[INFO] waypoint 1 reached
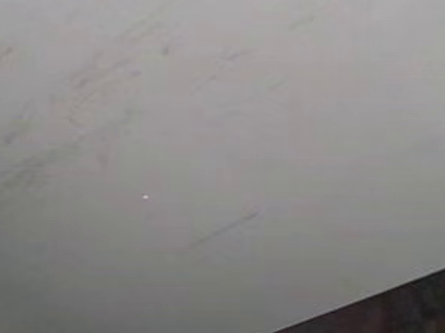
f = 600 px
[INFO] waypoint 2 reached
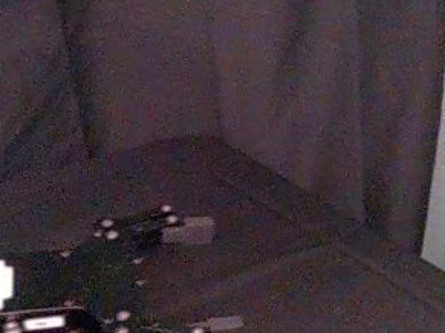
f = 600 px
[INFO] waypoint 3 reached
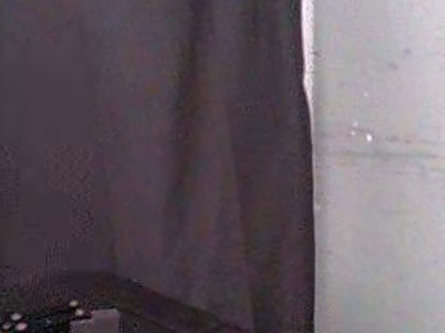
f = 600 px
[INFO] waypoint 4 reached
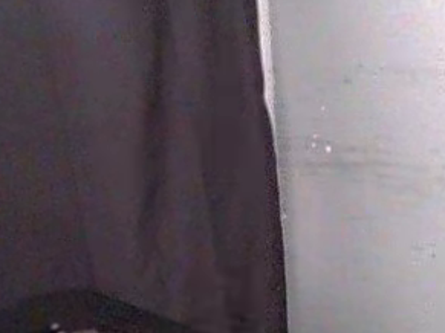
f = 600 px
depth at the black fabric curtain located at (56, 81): 83.3 cm
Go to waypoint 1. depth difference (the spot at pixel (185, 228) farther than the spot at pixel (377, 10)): 14.6 cm
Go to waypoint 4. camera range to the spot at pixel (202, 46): 91.0 cm
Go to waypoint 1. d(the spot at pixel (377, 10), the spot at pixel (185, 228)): 34.8 cm
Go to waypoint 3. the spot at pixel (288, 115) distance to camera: 89.6 cm
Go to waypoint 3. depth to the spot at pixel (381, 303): 88.4 cm
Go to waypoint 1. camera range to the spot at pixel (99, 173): 75.9 cm
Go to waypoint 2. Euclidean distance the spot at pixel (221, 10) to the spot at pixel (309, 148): 24.9 cm
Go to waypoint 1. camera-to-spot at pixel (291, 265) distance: 79.4 cm
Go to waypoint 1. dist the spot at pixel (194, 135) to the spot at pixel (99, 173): 13.5 cm
